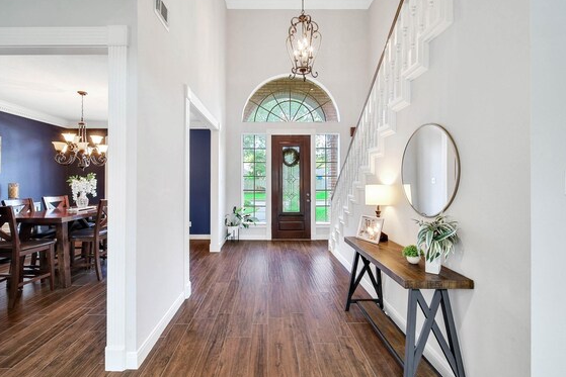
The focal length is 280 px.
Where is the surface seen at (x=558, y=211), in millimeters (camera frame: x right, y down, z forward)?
(1327, 111, 1424)

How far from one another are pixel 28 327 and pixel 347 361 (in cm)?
286

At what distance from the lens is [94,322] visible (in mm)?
2570

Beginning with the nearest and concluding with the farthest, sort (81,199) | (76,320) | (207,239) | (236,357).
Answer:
(236,357) < (76,320) < (81,199) < (207,239)

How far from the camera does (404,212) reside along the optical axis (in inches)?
103

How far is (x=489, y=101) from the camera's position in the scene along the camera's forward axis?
1621 mm

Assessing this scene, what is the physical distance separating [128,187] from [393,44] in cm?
273

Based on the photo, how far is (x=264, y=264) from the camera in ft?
14.8

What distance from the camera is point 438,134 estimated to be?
205cm

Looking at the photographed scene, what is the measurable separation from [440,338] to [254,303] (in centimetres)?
183

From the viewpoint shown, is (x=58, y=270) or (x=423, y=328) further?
(x=58, y=270)

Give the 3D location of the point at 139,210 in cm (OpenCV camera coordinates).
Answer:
(-106, 16, 197)

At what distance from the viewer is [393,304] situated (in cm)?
278

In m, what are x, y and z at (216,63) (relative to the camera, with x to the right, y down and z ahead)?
(-1.23, -2.29, 4.94)

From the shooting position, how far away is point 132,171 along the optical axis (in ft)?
6.26

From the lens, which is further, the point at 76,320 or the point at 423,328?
the point at 76,320

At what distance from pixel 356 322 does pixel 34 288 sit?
154 inches

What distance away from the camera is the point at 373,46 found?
6298mm

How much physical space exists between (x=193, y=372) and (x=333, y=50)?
6.72m

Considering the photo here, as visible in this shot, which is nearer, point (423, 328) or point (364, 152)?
point (423, 328)

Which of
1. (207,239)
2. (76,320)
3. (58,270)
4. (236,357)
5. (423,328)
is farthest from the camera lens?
(207,239)

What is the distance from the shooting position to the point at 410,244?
2514 mm

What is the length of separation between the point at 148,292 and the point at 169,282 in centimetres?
50
